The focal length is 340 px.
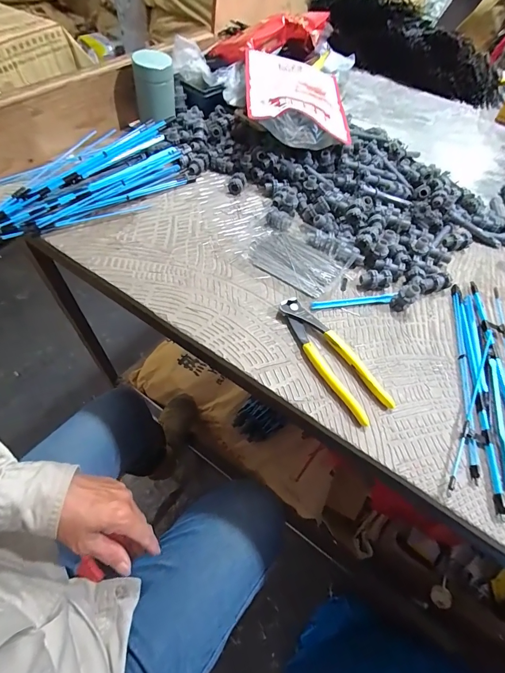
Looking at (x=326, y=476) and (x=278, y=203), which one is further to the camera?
(x=326, y=476)

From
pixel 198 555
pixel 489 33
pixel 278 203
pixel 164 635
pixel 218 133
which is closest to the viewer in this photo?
pixel 164 635

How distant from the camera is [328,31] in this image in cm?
74.3

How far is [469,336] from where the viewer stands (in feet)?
1.367

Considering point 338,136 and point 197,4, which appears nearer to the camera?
point 338,136

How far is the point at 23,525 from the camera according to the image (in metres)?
0.309

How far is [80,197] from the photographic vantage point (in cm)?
46.8

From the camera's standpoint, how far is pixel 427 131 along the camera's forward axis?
707 mm

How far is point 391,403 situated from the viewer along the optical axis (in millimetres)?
358

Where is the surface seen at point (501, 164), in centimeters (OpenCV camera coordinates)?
(48.5, -33.5, 66.6)

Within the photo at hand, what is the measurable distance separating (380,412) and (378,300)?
154 mm

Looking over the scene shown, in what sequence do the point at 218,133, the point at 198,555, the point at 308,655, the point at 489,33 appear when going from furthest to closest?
1. the point at 489,33
2. the point at 308,655
3. the point at 218,133
4. the point at 198,555

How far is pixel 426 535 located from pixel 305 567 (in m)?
0.302

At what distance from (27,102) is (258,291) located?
16.60 inches

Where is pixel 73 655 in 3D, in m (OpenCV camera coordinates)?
(-0.165, 0.294, 0.315)

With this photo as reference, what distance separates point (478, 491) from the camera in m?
0.318

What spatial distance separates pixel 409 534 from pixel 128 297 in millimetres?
826

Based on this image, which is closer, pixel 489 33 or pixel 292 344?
pixel 292 344

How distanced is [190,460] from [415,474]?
0.808 metres

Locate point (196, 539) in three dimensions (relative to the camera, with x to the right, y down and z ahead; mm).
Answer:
(-75, 269, 454)

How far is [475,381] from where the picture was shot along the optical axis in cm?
38.0

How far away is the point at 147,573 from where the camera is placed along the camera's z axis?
17.14 inches

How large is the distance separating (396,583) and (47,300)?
140.2 centimetres
